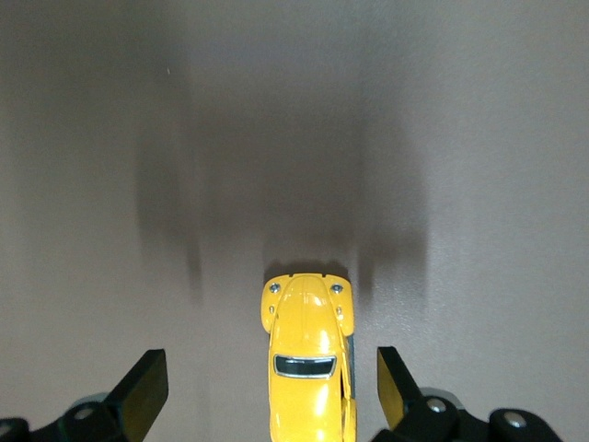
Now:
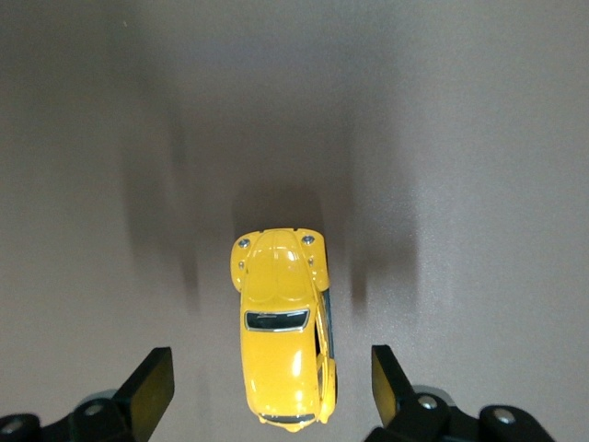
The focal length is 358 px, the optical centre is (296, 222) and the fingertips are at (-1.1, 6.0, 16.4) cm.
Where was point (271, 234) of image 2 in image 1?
[300, 279]
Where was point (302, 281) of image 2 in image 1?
[329, 328]
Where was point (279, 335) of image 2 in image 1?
[306, 381]
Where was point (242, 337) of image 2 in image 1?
[270, 379]
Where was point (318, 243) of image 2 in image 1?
[346, 292]
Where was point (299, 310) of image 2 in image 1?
[326, 357]
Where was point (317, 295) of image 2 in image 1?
[343, 341]
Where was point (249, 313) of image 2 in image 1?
[278, 357]
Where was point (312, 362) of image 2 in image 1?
[337, 407]
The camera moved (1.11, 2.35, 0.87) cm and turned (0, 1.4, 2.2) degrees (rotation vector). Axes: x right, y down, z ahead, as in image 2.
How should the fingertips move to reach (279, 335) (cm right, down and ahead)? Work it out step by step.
Same point in image 1: (306, 381)
Lens distortion: small
Corrected for the turn = (306, 381) rotated by (0, -1.4, -2.2) degrees = (303, 381)
Parallax in y = 381 − 335 = 46 px
Pixels from centre = 381 − 222 = 159 px
Depth = (focal length × move down − pixels from centre × move ahead) ÷ parallax = (358 × 2.35 − 159 × 0.87) ÷ 46 = (841.3 − 138.33) ÷ 46 = 702.97 ÷ 46 = 15.3 cm
Right of the camera = (x − centre x) × depth ÷ focal length = (279 − 296) × 15.3 ÷ 358 = -0.7 cm
Down from the camera = (y − centre y) × depth ÷ focal length = (335 − 222) × 15.3 ÷ 358 = 4.8 cm
Offset = (right, down, depth) − fingertips = (-0.7, 4.8, 15.3) − (-1.1, 6.0, 16.4) = (0.4, -1.2, -1.1) cm
Would the fingertips close on that exact spot? maybe
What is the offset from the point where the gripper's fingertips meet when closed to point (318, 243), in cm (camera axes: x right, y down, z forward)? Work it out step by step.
Same point in image 1: (346, 292)
Lens distortion: small
Corrected for the turn = (346, 292) rotated by (0, -1.4, -2.2) degrees = (340, 290)
Parallax in y = 290 − 243 = 47 px
Pixels from centre = 290 − 222 = 68 px
Depth = (focal length × move down − pixels from centre × move ahead) ÷ parallax = (358 × 2.35 − 68 × 0.87) ÷ 47 = (841.3 − 59.16) ÷ 47 = 782.14 ÷ 47 = 16.6 cm
Right of the camera = (x − centre x) × depth ÷ focal length = (318 − 296) × 16.6 ÷ 358 = 1.0 cm
Down from the camera = (y − centre y) × depth ÷ focal length = (243 − 222) × 16.6 ÷ 358 = 1.0 cm
Offset = (right, down, depth) − fingertips = (1.0, 1.0, 16.6) − (-1.1, 6.0, 16.4) = (2.1, -5.0, 0.2) cm
Would the fingertips close on that exact spot? no
